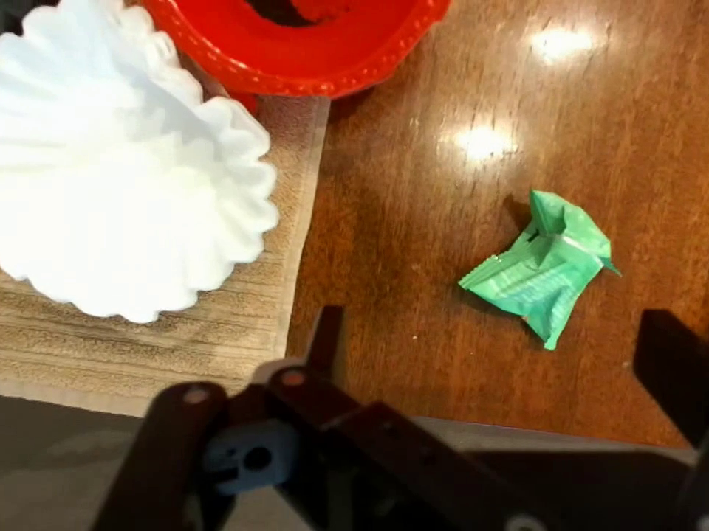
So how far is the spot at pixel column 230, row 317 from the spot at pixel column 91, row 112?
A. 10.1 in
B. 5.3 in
B. 5.3 in
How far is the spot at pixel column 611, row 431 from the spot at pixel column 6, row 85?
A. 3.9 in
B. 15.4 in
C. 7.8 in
B. 15.4 in
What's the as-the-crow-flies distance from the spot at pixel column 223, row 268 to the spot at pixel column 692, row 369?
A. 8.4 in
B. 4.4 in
A. 8.4 in
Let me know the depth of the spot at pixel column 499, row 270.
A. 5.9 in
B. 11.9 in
B. 11.9 in
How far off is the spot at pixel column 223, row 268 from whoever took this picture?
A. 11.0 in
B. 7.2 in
A. 11.0 in
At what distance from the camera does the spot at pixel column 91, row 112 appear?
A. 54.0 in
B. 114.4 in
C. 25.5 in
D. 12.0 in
D. 12.0 in
